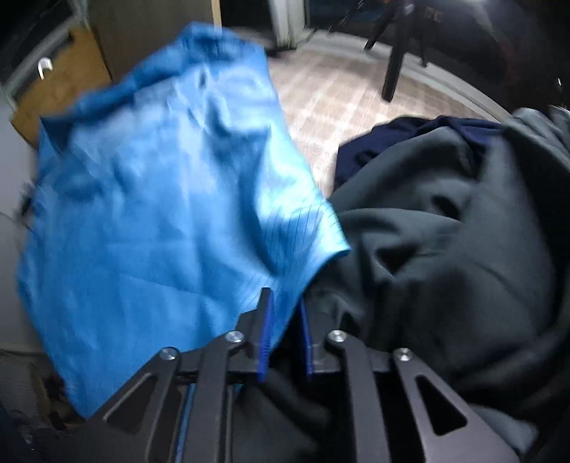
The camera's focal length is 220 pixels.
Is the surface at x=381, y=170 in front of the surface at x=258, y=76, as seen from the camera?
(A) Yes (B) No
(A) Yes
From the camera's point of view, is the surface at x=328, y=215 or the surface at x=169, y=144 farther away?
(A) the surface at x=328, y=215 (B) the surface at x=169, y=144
(B) the surface at x=169, y=144
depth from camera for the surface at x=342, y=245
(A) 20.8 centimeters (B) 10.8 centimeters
(B) 10.8 centimeters
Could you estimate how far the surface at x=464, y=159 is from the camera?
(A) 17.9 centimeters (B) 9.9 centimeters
(B) 9.9 centimeters
